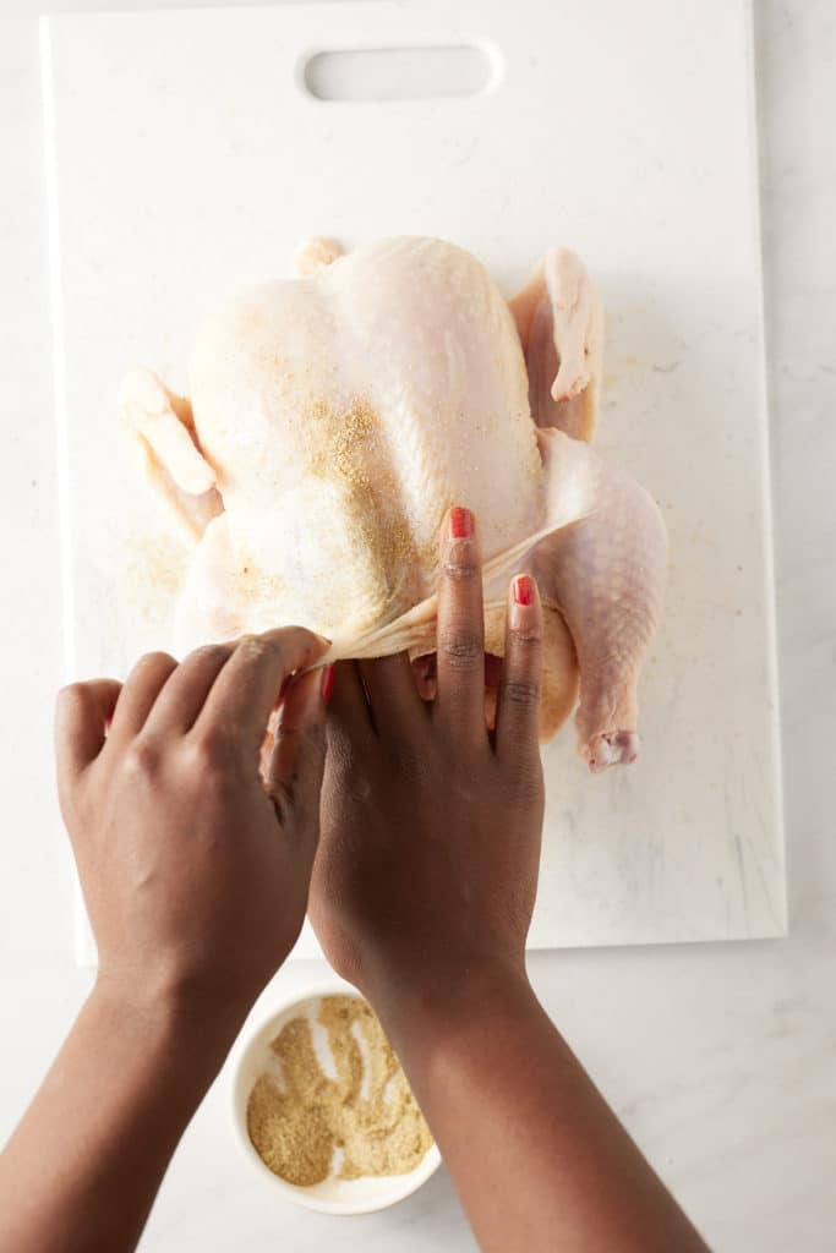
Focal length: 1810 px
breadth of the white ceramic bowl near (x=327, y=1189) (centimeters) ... 9
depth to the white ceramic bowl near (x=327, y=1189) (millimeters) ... 763
